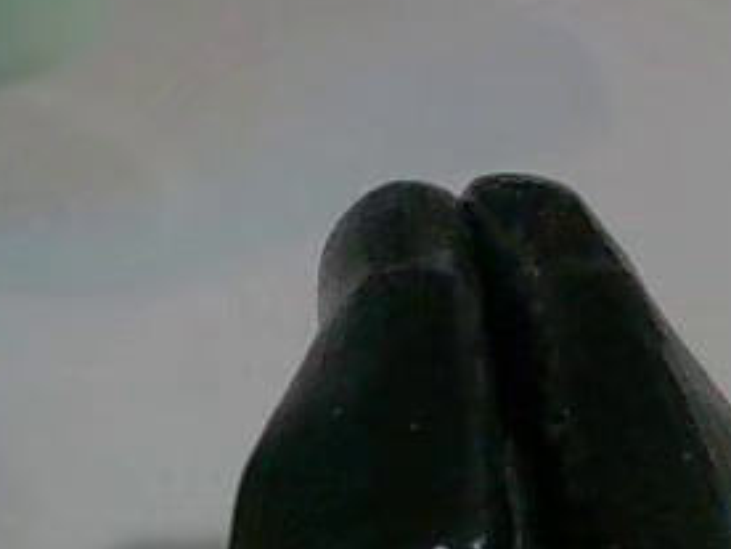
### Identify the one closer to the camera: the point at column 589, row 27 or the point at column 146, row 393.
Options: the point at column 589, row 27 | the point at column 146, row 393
the point at column 146, row 393

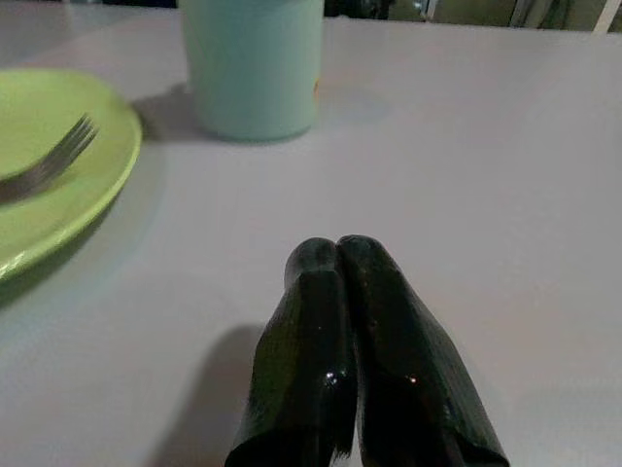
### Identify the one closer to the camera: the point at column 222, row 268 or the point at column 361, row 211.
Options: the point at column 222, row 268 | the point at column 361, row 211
the point at column 222, row 268

